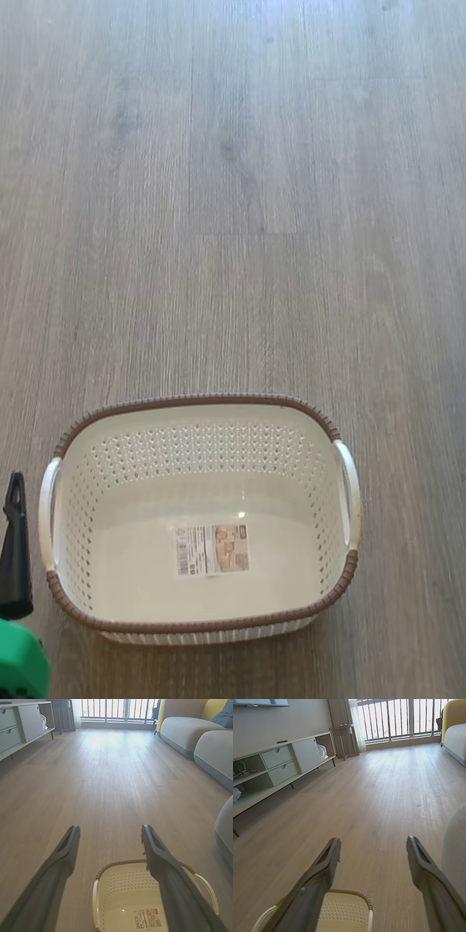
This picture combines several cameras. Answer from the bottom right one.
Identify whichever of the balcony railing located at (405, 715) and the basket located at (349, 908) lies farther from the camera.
The balcony railing lies farther out.

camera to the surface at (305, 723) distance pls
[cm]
About 250.2 centimetres.

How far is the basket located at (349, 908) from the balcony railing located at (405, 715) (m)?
Close to 3.576 metres.

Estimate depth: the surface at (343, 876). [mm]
I'd estimate 721 millimetres.

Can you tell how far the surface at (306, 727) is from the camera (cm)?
It's about 254.2 centimetres away.

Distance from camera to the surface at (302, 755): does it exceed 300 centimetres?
no

